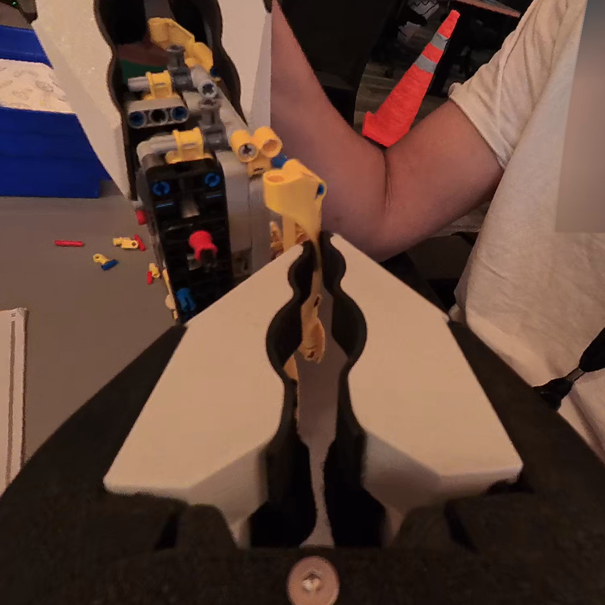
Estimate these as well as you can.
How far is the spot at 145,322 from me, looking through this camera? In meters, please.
0.394 m.

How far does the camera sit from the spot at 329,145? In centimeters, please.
35.7 cm.

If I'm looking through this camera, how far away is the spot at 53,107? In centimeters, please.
50.3 cm.

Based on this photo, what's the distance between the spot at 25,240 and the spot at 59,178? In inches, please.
3.1 in.

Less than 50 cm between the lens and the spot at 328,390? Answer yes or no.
Yes.

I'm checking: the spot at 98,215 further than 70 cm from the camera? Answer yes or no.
No.

